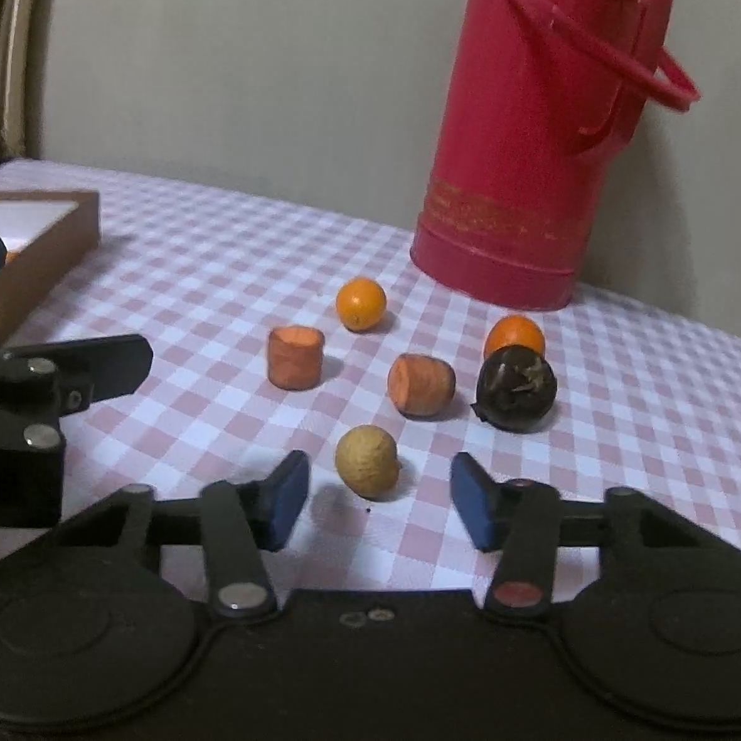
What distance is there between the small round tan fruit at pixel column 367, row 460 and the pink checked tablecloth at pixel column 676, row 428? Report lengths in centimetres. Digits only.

21.6

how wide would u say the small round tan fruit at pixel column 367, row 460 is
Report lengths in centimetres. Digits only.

2.4

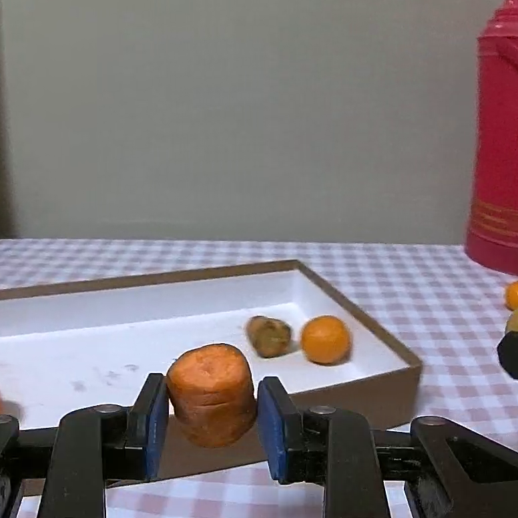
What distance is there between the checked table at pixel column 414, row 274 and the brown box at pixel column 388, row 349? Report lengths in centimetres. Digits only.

25.3

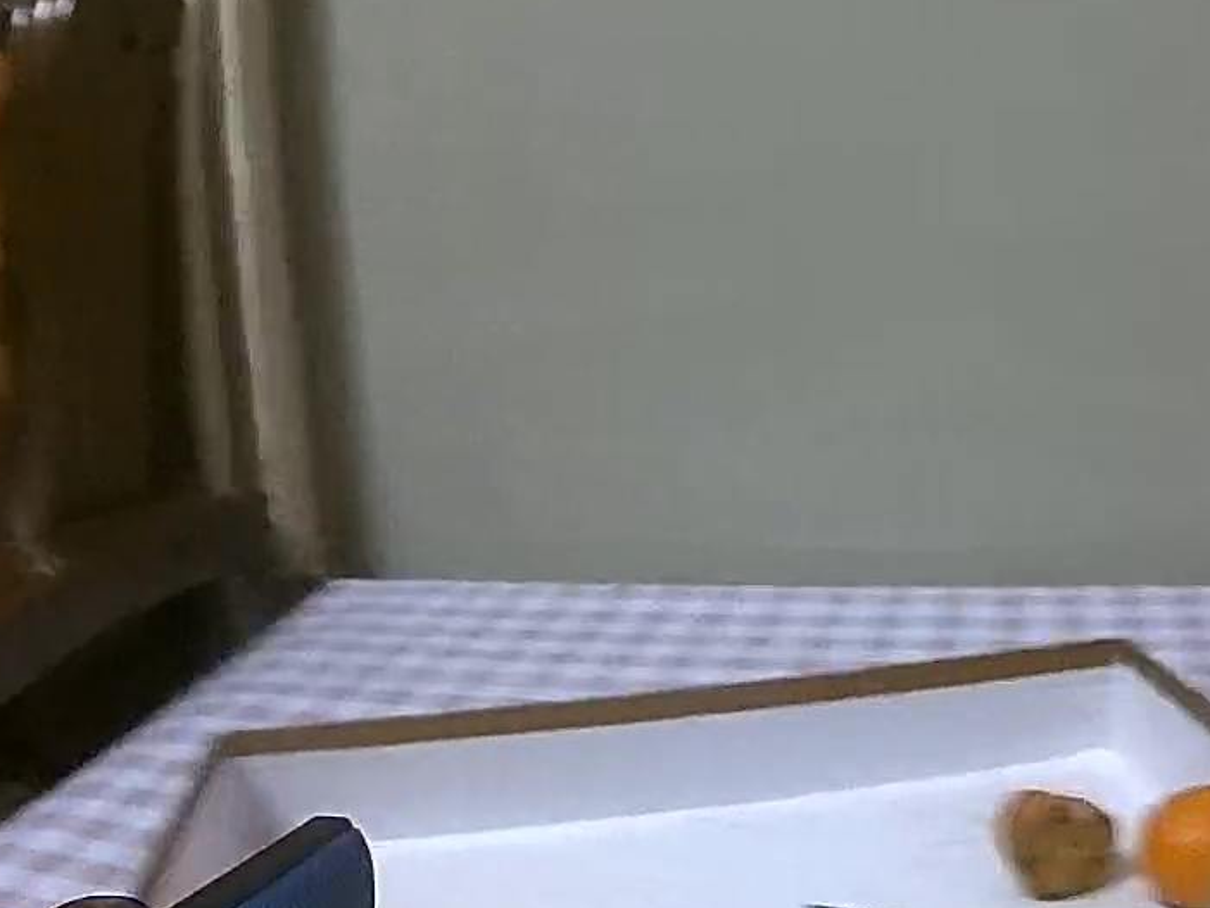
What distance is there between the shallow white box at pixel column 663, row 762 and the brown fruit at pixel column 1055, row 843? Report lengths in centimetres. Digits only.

14.1

